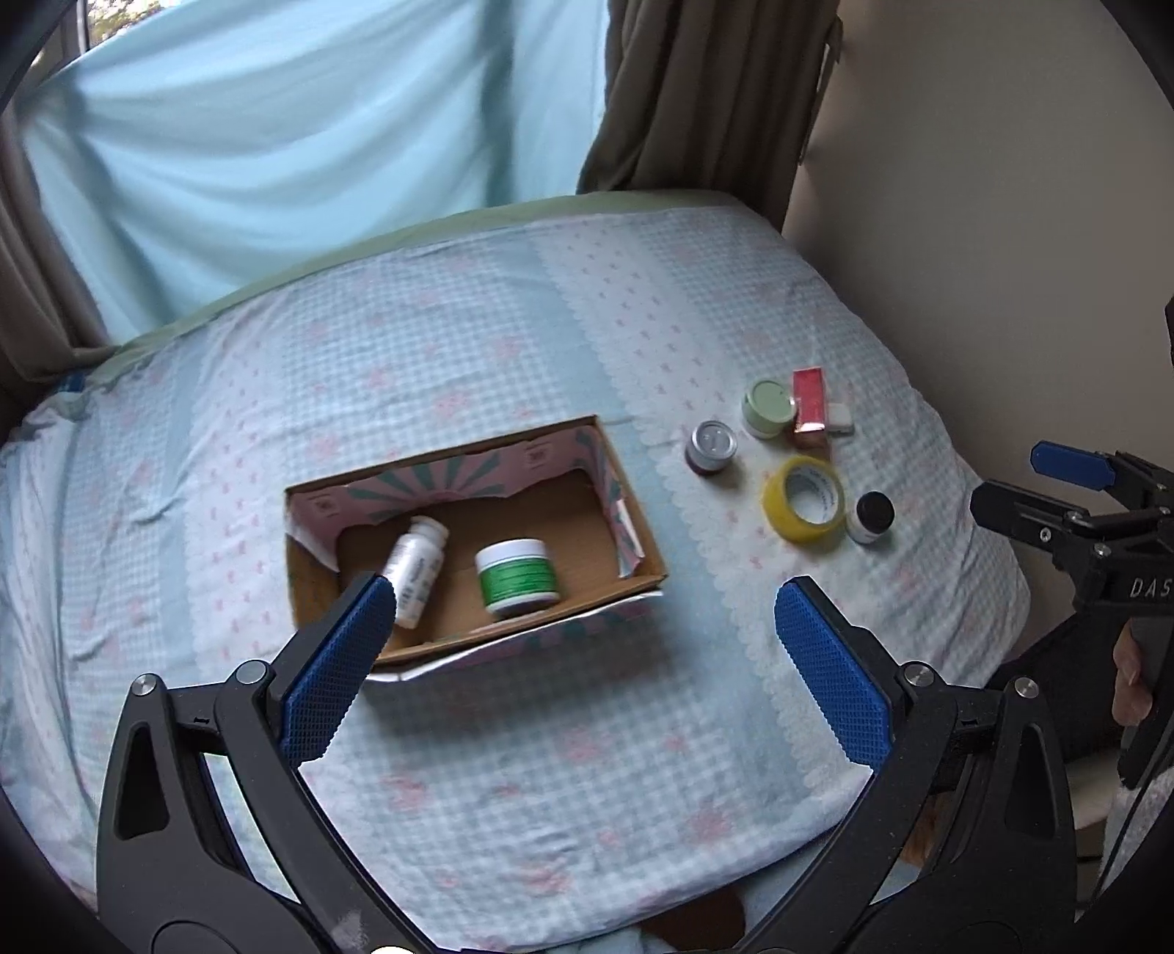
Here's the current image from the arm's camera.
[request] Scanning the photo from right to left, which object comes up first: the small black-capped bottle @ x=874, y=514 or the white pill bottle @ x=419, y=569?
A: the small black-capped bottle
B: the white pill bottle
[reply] A
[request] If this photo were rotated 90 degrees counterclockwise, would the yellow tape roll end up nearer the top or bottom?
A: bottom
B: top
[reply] B
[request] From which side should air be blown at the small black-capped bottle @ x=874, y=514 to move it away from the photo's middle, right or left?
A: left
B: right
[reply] A
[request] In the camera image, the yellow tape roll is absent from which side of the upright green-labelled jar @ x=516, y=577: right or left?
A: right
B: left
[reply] B
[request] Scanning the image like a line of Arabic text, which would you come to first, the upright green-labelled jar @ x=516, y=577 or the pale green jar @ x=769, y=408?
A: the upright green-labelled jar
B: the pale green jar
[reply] B
